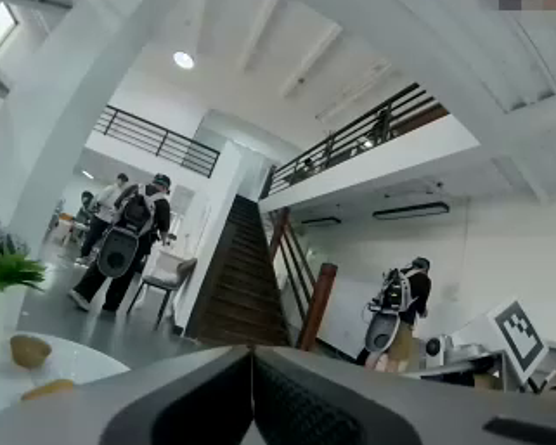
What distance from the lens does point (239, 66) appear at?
5841 millimetres

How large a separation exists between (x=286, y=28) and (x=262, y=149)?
2905mm

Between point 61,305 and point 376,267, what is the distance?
13.616 ft

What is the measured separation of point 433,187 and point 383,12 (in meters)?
2.485

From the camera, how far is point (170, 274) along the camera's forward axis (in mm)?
2928

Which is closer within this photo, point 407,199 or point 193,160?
point 407,199

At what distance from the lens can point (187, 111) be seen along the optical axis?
580.0 cm

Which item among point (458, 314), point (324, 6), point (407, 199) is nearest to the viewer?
point (324, 6)

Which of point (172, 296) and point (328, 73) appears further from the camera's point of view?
point (328, 73)

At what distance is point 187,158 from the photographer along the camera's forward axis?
586.8cm

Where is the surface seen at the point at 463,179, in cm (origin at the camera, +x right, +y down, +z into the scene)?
(219.4, -50.1, 278.2)

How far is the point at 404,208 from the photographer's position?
11.690 ft

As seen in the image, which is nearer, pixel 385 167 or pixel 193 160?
pixel 385 167

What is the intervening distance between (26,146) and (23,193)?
0.446ft

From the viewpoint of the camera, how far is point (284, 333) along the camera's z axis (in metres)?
3.365

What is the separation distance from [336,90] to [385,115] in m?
2.978

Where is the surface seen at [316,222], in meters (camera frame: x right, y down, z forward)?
(0.796, 0.001, 5.456)

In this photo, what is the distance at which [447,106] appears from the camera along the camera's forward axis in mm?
1626

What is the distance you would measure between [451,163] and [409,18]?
1.390m

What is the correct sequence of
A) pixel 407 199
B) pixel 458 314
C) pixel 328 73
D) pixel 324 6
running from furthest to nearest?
1. pixel 328 73
2. pixel 407 199
3. pixel 458 314
4. pixel 324 6

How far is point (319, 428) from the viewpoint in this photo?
6.9cm

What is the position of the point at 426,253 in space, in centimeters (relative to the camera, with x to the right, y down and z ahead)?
(206.5, 43.0, 341.7)

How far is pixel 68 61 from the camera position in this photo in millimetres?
580
